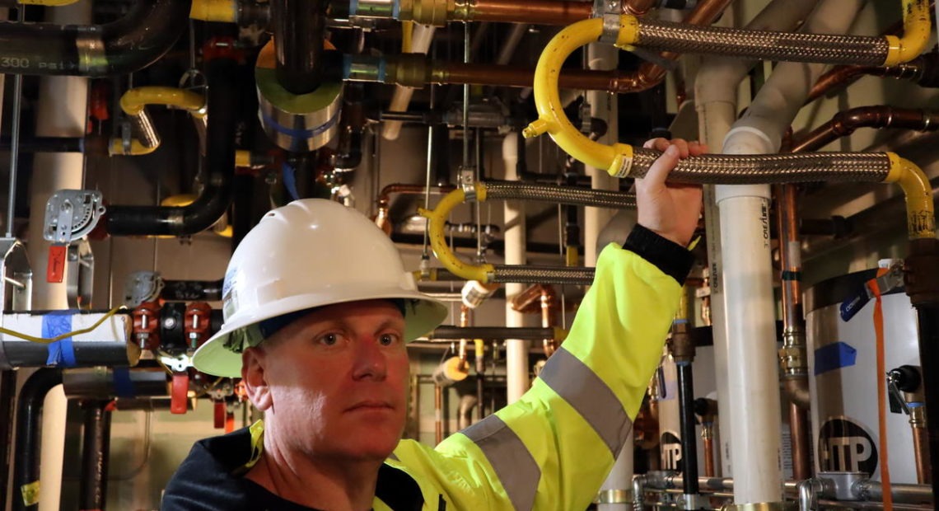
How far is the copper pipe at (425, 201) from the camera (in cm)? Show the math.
Edge pixels: (388, 234), (454, 185)
True size ≈ 38.7 cm
Size in pixels = √((454 − 388)² + (234 − 185)²) = 82 px
Focal length ≈ 960 px
Depth = focal length × true size ÷ size in pixels = 960 × 38.7 ÷ 82 = 453.1 cm
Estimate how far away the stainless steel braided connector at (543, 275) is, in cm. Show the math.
Edge pixels: (492, 273), (594, 276)
True size ≈ 24.5 cm
Size in pixels = √((594 − 492)² + (276 − 273)²) = 102 px
Depth = focal length × true size ÷ size in pixels = 960 × 24.5 ÷ 102 = 230.6 cm
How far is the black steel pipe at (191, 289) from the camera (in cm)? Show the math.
Edge pixels: (160, 290), (222, 290)
True size ≈ 23.4 cm
Size in pixels = 222 − 160 = 62 px
Depth = focal length × true size ÷ size in pixels = 960 × 23.4 ÷ 62 = 362.3 cm
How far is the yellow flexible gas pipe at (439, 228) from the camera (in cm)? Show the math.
Edge pixels: (455, 188), (472, 280)
True size ≈ 21.6 cm
Size in pixels = √((472 − 455)² + (280 − 188)²) = 94 px
Depth = focal length × true size ÷ size in pixels = 960 × 21.6 ÷ 94 = 220.6 cm
